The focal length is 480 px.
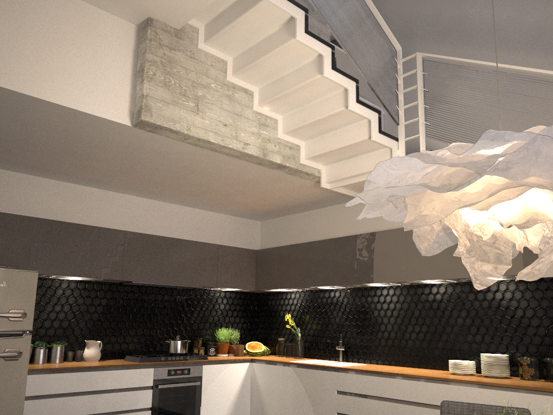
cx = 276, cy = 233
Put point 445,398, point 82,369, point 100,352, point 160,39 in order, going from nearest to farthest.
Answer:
point 160,39 < point 445,398 < point 82,369 < point 100,352

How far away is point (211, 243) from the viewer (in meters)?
5.79

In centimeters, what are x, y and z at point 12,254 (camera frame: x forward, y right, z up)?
(429, -237, -18)

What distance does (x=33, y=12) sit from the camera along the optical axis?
3.18 metres

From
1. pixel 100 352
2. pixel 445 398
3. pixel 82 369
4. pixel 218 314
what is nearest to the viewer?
pixel 445 398

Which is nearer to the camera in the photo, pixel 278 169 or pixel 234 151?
pixel 234 151

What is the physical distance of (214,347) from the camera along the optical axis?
5866 mm

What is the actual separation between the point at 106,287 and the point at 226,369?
1.60 m

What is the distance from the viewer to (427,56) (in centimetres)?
403

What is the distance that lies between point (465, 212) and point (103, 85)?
2764 mm

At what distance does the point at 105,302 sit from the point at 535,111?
173 inches

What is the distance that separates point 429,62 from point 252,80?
58.7 inches

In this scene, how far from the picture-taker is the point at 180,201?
5.76 metres

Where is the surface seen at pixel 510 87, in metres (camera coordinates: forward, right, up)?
(3.46, 1.69, 1.06)

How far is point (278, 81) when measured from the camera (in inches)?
159

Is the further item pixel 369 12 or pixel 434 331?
pixel 434 331

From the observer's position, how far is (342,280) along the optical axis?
513cm

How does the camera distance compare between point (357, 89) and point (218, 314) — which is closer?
point (357, 89)

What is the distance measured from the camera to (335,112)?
12.8 ft

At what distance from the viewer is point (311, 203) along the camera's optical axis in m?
5.79

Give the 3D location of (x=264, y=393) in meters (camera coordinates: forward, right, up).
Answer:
(5.41, -0.13, -1.80)

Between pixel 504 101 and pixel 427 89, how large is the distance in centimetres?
68

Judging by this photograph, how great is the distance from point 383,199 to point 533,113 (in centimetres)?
217
